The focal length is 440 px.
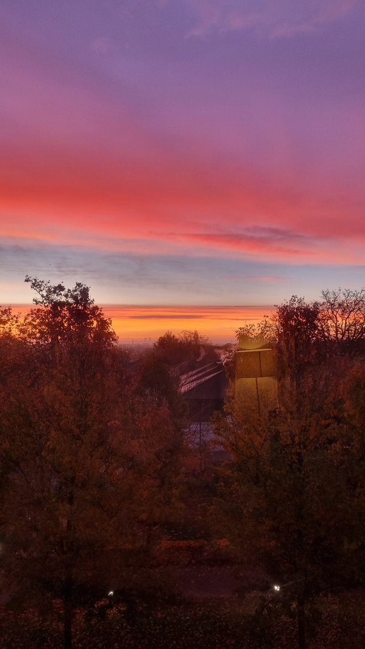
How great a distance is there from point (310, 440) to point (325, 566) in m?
2.80

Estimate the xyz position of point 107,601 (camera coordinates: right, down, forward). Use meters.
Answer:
(-1.78, 6.64, 10.61)

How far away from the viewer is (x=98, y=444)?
38.6 feet

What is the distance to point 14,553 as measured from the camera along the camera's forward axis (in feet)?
34.9

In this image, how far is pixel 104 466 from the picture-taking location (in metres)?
11.4

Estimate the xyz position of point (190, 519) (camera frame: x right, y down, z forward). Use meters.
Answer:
(0.39, 9.53, 21.56)

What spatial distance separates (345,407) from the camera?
36.4ft

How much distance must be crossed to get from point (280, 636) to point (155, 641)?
3.47 metres

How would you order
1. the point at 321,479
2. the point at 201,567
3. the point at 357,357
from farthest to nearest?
the point at 357,357 > the point at 201,567 > the point at 321,479

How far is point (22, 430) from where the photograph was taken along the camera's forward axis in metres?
11.3

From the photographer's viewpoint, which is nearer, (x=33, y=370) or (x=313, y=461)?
(x=313, y=461)

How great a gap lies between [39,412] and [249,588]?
24.1 ft

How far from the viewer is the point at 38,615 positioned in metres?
11.7

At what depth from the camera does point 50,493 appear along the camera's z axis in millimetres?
10965

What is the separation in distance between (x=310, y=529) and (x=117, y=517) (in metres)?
4.49

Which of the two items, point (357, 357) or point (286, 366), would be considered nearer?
point (286, 366)

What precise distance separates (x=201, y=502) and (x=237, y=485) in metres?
13.7

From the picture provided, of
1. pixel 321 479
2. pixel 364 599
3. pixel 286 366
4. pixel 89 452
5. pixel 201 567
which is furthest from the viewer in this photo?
pixel 286 366

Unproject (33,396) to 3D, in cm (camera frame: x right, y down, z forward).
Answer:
(-457, 222, 1355)

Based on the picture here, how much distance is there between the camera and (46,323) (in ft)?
88.1

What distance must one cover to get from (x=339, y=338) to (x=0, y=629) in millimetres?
27730

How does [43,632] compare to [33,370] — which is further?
[33,370]

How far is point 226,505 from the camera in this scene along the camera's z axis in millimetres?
11088
